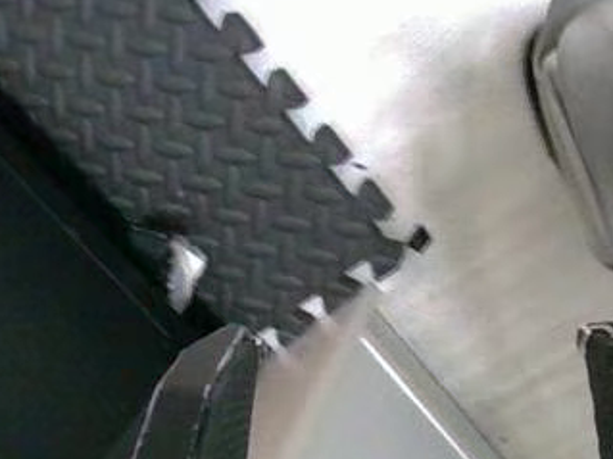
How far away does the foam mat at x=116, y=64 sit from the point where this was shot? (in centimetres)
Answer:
58 cm
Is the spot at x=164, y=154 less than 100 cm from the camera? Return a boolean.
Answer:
true
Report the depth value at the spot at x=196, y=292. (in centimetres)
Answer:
62 cm
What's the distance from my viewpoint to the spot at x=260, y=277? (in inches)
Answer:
24 in
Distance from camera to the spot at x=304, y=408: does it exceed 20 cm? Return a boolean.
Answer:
true
